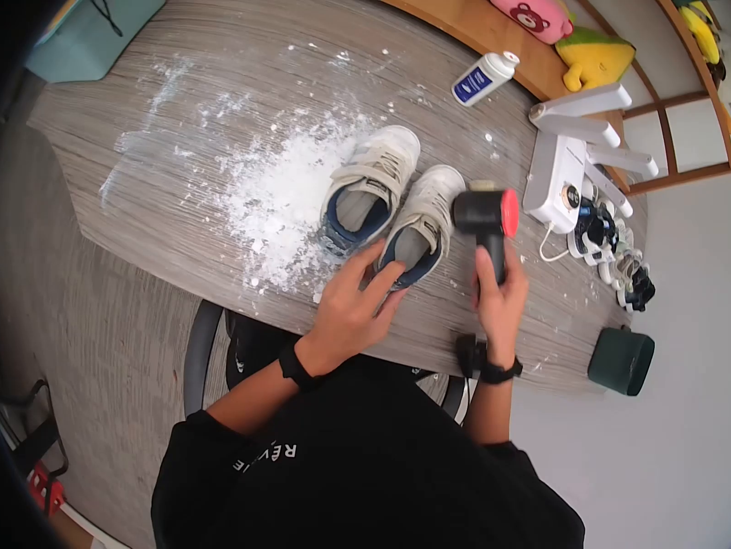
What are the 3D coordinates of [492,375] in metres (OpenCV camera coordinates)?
(0.170, 0.140, 0.336)

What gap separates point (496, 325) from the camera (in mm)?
308

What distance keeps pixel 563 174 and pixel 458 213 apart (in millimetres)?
240

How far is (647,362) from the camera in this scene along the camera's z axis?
416mm

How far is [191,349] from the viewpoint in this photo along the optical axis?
430mm

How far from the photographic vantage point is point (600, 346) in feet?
1.639

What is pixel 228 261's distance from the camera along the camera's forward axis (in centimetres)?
32.5

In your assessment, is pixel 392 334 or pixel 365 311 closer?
pixel 365 311

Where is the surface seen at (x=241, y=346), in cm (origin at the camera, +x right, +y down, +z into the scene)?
(-26.3, 14.8, 53.6)

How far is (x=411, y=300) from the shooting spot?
0.384m

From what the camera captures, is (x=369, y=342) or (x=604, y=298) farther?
(x=604, y=298)

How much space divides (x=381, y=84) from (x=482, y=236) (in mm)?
271

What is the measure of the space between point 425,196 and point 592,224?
36.7 cm

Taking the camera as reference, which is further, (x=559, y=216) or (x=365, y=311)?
(x=559, y=216)

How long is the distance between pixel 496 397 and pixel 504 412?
0.043 metres

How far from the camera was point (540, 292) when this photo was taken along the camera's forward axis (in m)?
0.448

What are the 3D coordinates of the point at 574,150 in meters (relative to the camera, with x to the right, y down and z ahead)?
(0.369, -0.228, 0.365)

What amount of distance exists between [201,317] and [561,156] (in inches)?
27.11

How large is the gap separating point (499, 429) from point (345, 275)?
0.331m

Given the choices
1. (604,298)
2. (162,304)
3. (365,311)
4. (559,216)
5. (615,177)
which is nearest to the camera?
(365,311)

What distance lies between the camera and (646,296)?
504 millimetres

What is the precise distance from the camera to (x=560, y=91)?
0.388m

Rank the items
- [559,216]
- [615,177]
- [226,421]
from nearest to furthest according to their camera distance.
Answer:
1. [226,421]
2. [559,216]
3. [615,177]
